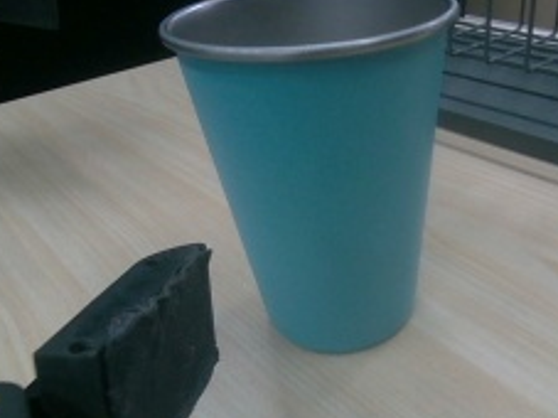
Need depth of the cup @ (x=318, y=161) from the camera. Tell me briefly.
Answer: Roughly 146 mm from the viewpoint.
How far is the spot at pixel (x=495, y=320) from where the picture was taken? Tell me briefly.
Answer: Close to 196 mm.
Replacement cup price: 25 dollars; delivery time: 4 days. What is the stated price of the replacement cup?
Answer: The stated price of the replacement cup is 25 dollars.
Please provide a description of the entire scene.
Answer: A teal cup with a bare metallic rim stands on a pale, wood-grained surface. A dark gripper finger extends into view from the lower left. In the background, there is a dark area on the left and part of a wire rack on the right.
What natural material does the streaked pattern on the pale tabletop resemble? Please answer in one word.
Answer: Wood
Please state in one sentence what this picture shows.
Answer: The picture shows a teal cup with a silver-coloured rim on a light wooden-looking surface, with a dark gripper finger nearby.
